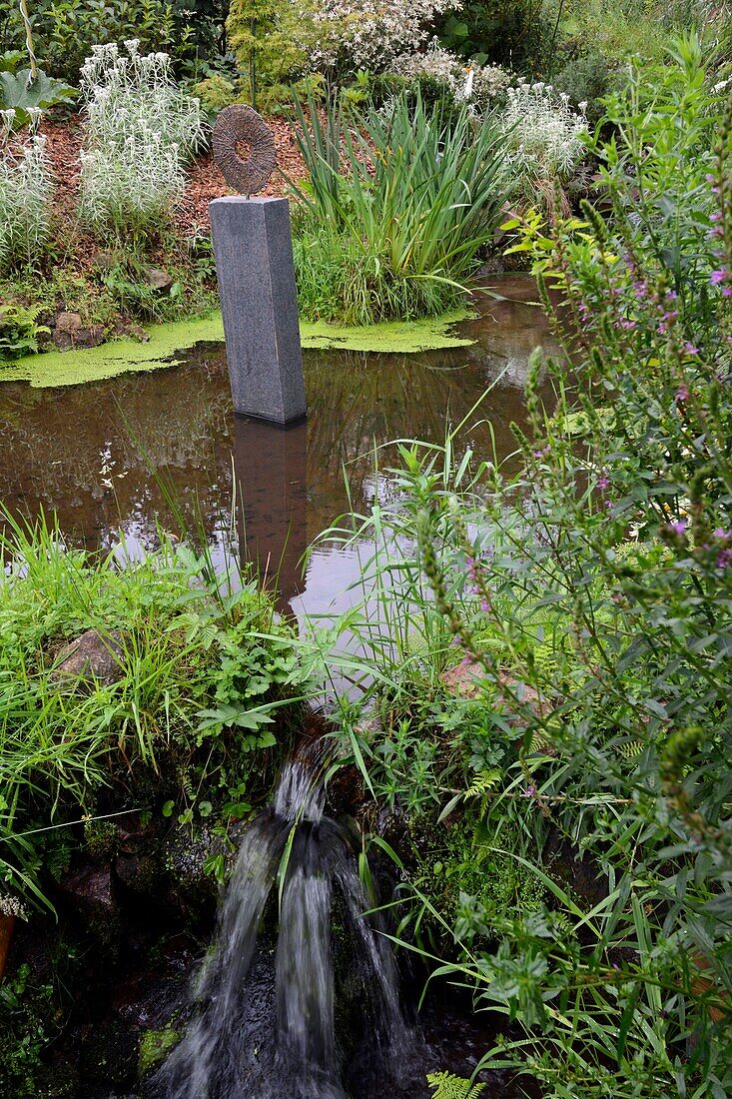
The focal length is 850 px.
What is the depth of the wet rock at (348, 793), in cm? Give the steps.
Opposite edges: (350, 764), (350, 815)
True span: about 12.7 cm
Span in pixels = 815 - 764 = 51 px
Distance from the camera = focal length * true span / span in pixels = 850 * 12.7 / 51 = 211.7 cm
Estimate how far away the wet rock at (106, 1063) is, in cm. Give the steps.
Opposite edges: (110, 1019), (110, 1098)
True span: about 18.6 cm
Span in pixels = 1098 - 1019 = 79 px
Distance from the camera = focal length * true span / span in pixels = 850 * 18.6 / 79 = 200.1 cm
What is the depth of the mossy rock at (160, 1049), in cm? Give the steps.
Opposite edges: (176, 1029), (138, 1072)
True span: about 13.2 cm
Span in pixels = sqrt((176 - 138)^2 + (1072 - 1029)^2) = 57 px
Distance from the camera = focal length * true span / span in pixels = 850 * 13.2 / 57 = 196.8 cm
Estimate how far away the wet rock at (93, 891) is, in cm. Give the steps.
Opposite edges: (64, 886), (112, 886)
True span: about 11.6 cm
Span in pixels = 112 - 64 = 48 px
Distance from the camera = focal length * true span / span in pixels = 850 * 11.6 / 48 = 205.4 cm
